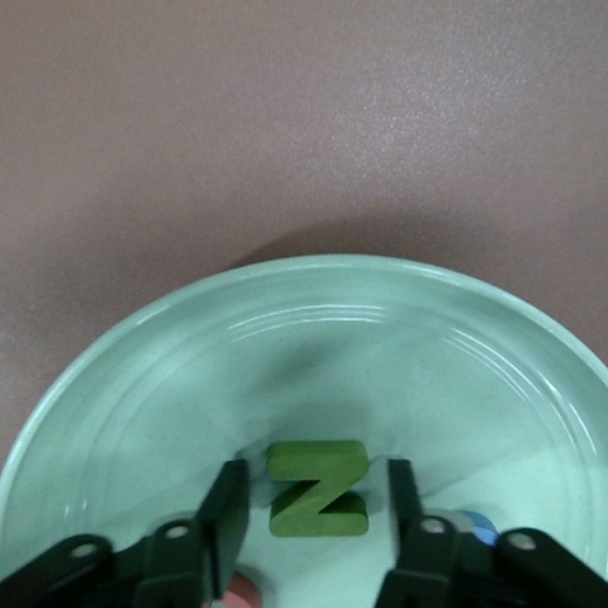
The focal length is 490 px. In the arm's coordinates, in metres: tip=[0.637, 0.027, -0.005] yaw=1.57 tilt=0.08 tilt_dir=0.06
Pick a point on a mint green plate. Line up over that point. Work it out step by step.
Mint green plate: pixel (412, 360)
Going straight down, the gripper lands at: (316, 484)
Error right in the image ≈ 0.031 m
Error up in the image ≈ 0.045 m
Image right, in the arm's axes = (cos(yaw), sin(yaw)) = (cos(1.57), sin(1.57)) = (0.001, 1.000)
Image up, in the arm's axes = (-sin(yaw), cos(yaw)) = (-1.000, 0.001)
Move = error right × image right + error up × image up = 0.031 × (0.001, 1.000) + 0.045 × (-1.000, 0.001) = (-0.045, 0.031) m
Goal = tip + move = (0.637, 0.027) + (-0.045, 0.031) = (0.592, 0.058) m
Length of the move = √((-0.045)² + 0.031²) = 0.055 m
Already lined up (within 0.02 m)? 0.055 ≥ 0.02, so no
